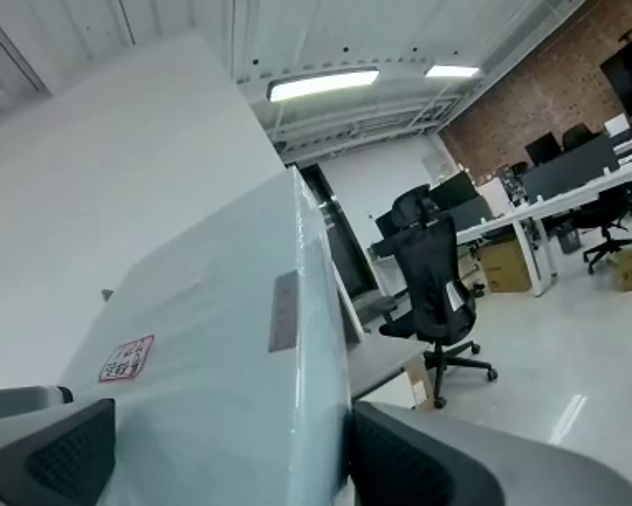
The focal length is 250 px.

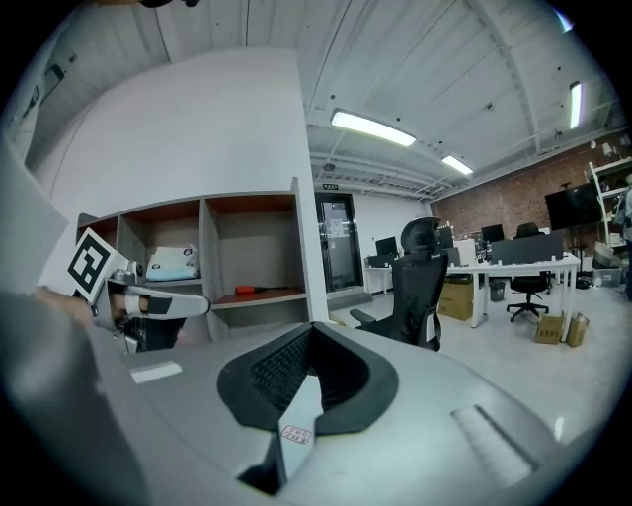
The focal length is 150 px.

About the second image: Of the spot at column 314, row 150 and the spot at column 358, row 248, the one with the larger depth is the spot at column 358, row 248.
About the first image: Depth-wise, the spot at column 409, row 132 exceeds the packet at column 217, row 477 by 507 cm.
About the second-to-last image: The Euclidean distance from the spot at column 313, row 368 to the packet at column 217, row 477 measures 4 cm.
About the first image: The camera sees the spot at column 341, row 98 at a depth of 317 cm.
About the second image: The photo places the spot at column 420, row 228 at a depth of 68 cm.
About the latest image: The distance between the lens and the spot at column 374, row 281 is 342 cm.
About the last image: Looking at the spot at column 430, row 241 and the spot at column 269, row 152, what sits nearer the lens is the spot at column 269, row 152.
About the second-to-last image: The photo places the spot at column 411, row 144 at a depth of 511 cm.
